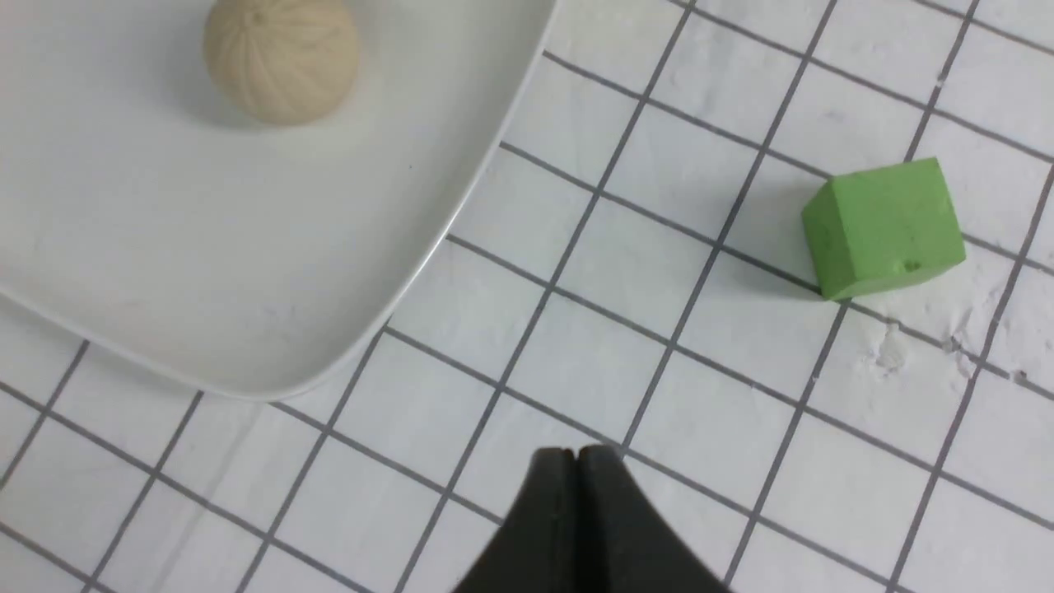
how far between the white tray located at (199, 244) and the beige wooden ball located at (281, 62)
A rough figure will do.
7 cm

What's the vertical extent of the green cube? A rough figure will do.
4 cm

